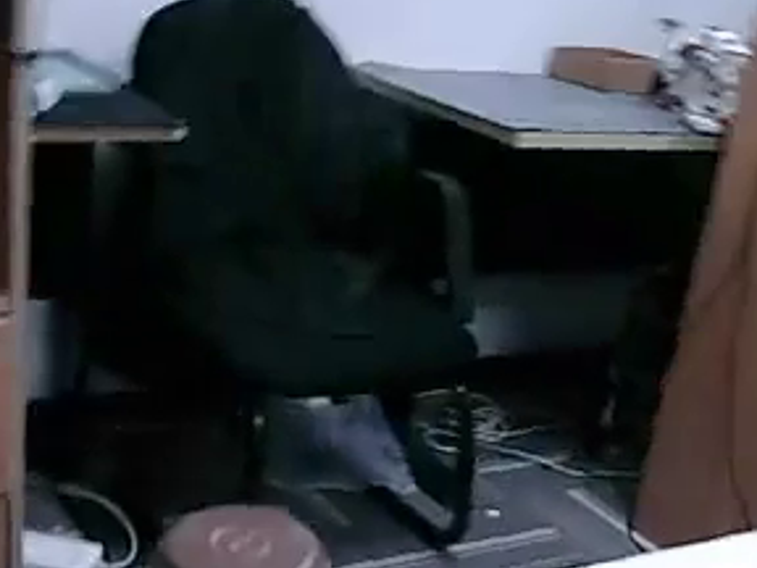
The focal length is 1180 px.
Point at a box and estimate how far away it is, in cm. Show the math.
Position in the image: (608, 69)
Endpoints: (550, 63), (654, 74)
Size in the image = √((654 - 550)² + (74 - 63)²) = 105 px
Real size ≈ 20.7 cm
Depth = focal length · real size / size in the image = 1180 · 20.7 / 105 = 232.6 cm
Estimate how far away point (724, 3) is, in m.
2.47
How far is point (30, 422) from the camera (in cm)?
213.5
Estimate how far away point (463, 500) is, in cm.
190.7
